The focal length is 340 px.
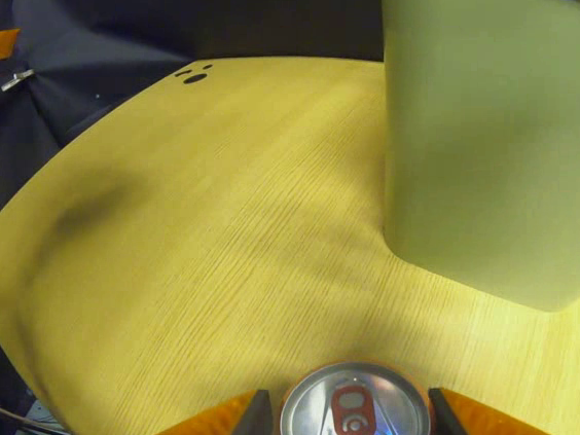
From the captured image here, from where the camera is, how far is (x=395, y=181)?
184 millimetres

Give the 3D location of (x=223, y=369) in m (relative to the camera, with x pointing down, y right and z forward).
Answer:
(0.116, -0.050, 0.203)

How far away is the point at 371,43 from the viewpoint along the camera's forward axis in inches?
19.32

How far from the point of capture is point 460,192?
0.510 feet

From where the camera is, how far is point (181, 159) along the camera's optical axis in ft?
1.304

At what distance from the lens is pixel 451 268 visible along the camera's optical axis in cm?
20.7

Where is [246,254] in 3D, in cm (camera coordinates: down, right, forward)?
(3.4, -3.6, 26.9)

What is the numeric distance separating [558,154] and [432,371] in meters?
0.160

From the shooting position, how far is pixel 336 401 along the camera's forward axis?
4.19 inches

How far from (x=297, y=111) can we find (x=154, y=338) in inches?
13.59

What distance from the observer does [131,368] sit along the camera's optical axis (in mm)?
215

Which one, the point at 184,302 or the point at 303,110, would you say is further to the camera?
the point at 303,110

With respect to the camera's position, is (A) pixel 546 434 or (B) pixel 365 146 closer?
(A) pixel 546 434

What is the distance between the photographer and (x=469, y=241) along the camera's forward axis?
0.177m

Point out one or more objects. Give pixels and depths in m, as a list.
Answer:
- bin [531,115]: 0.099 m

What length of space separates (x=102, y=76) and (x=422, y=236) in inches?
34.96

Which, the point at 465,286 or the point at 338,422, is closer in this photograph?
the point at 338,422

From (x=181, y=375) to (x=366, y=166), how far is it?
0.876 ft
